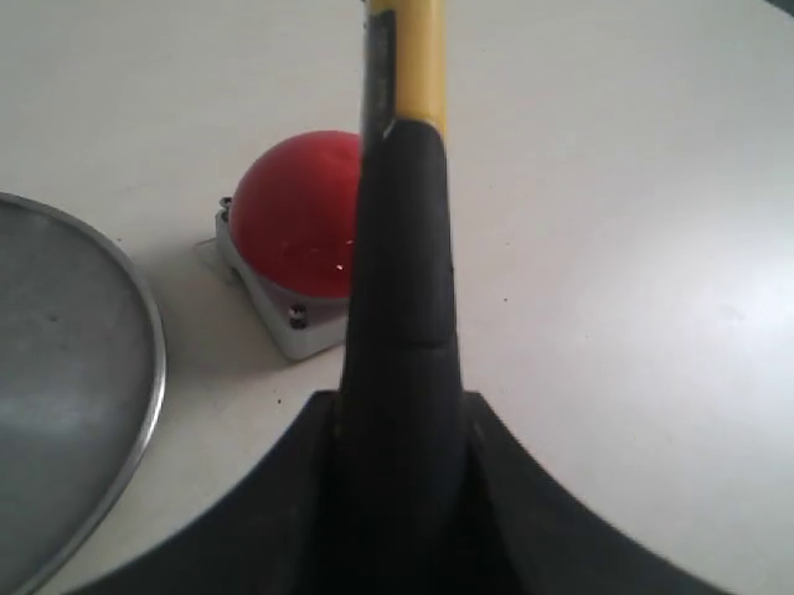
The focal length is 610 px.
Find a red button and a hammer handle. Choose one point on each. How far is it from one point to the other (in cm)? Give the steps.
Red button: at (294, 215), depth ≈ 24.7 cm
Hammer handle: at (403, 237), depth ≈ 9.4 cm
Offset in the image plane ≈ 4.5 cm
Depth offset = 24.7 - 9.4 = 15.3 cm
Straight-line distance = √(offset in the image plane² + depth offset²) = √(4.5² + 15.3²) = 15.9 cm
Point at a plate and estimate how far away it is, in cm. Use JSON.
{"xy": [75, 360], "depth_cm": 25.1}
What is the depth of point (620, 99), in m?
0.479
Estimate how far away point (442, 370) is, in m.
0.087
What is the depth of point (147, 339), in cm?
25.2
